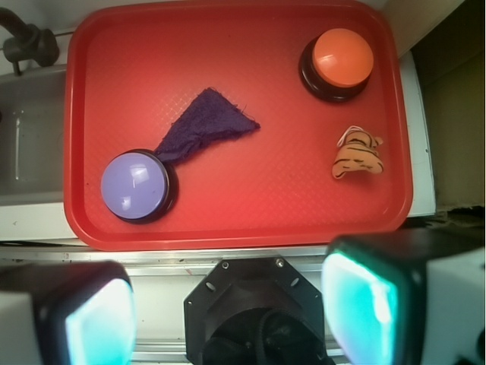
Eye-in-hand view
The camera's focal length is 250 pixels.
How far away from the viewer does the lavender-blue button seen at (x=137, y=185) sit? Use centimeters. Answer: 26.8 centimeters
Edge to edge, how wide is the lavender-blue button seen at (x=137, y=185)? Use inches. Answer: 2.9 inches
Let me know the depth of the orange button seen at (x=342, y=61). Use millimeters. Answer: 272 millimeters
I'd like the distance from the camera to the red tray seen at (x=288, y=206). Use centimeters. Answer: 29.8 centimeters
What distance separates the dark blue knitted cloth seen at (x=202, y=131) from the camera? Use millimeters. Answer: 281 millimeters
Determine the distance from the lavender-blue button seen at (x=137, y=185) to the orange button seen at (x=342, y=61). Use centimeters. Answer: 26.5 centimeters
